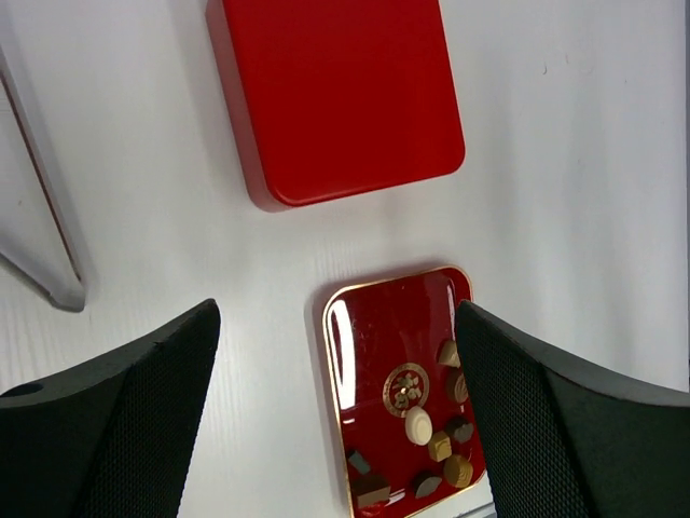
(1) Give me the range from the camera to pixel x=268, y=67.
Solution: That's 29.6 cm.
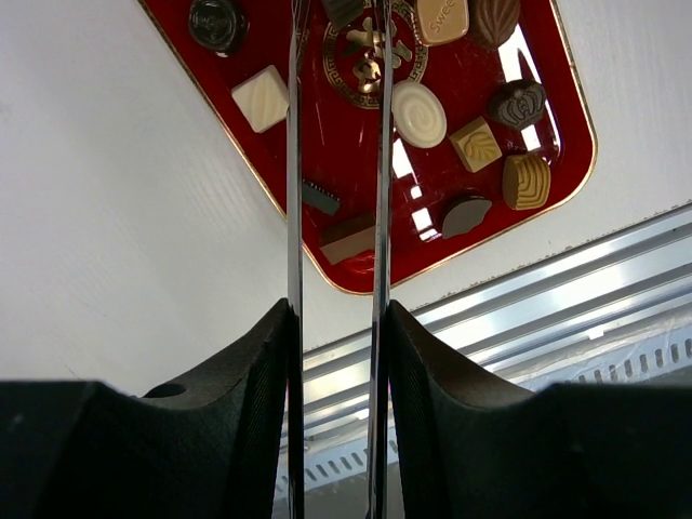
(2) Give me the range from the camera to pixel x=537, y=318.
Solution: That's 29.4 cm.
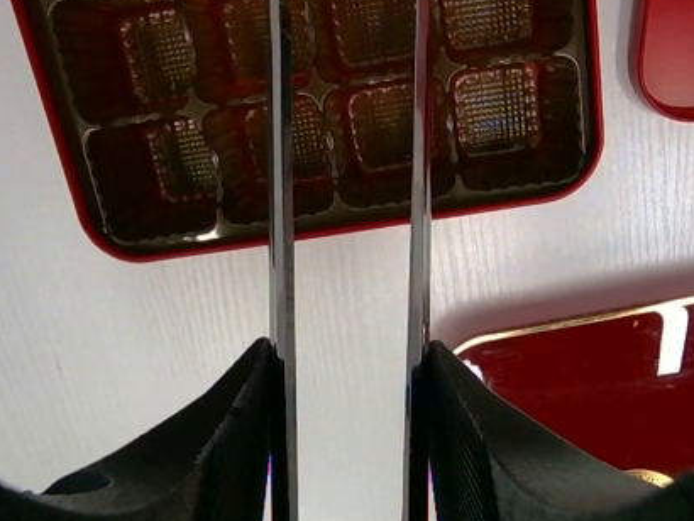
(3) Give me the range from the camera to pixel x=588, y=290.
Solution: That's 28.9 cm.
